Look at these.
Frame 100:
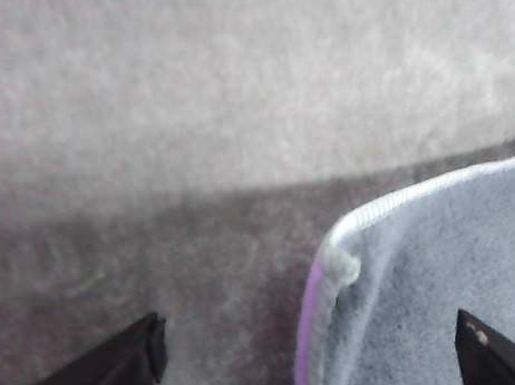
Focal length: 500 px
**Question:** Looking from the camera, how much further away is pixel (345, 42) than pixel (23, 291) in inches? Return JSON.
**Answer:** {"value_in": 2.5}

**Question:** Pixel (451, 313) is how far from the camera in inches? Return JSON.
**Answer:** {"value_in": 7.4}

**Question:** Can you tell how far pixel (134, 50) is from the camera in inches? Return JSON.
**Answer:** {"value_in": 5.6}

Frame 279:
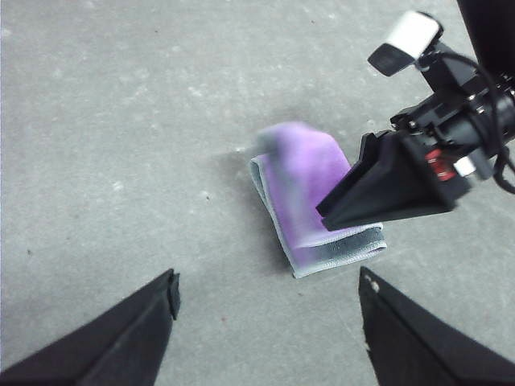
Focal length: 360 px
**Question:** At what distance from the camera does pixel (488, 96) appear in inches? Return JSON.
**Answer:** {"value_in": 9.1}

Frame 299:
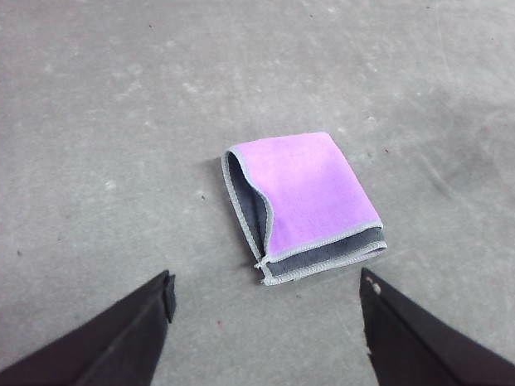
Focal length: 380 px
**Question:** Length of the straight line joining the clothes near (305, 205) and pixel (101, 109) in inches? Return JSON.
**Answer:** {"value_in": 8.7}

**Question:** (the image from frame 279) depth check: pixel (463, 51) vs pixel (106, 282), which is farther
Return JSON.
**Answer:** {"value": "pixel (463, 51)"}

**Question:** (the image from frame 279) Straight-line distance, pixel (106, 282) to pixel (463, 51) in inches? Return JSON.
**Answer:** {"value_in": 24.0}

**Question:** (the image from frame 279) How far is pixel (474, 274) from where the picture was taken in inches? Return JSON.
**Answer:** {"value_in": 14.4}

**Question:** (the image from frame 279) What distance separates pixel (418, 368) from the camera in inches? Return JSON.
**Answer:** {"value_in": 3.4}

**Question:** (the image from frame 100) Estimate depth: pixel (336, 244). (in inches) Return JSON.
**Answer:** {"value_in": 5.7}

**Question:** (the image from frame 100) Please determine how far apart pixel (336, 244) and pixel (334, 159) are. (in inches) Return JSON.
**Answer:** {"value_in": 1.4}

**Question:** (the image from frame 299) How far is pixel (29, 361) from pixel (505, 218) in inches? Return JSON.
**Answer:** {"value_in": 18.0}

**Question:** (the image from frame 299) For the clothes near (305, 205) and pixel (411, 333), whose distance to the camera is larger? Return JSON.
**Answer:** {"value": "clothes near (305, 205)"}

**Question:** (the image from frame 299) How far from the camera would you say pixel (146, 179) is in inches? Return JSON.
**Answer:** {"value_in": 13.6}

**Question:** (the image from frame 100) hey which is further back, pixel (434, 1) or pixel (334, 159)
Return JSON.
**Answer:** {"value": "pixel (434, 1)"}

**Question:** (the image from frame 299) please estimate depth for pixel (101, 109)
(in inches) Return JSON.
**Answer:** {"value_in": 14.9}

